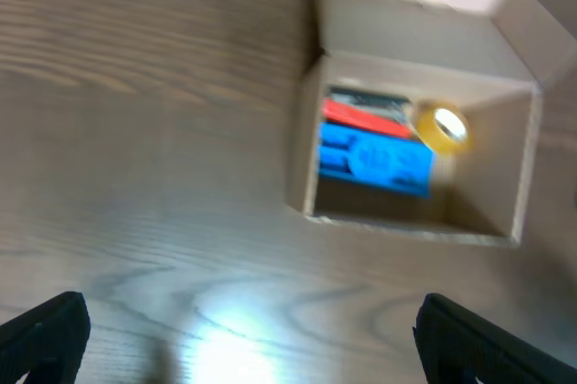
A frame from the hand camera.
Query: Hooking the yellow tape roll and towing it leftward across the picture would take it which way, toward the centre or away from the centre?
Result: toward the centre
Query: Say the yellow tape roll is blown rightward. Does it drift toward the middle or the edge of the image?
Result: the edge
